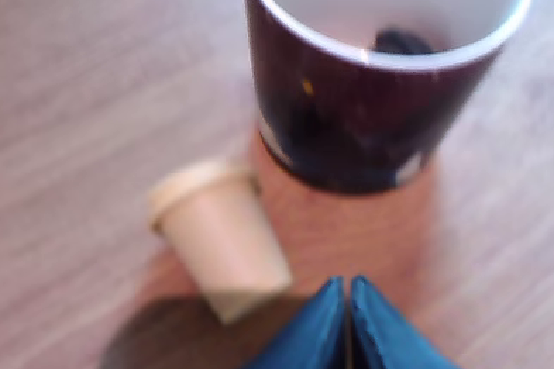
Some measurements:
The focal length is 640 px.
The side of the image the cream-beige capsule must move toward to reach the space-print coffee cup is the right.
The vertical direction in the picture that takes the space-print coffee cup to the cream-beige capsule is down.
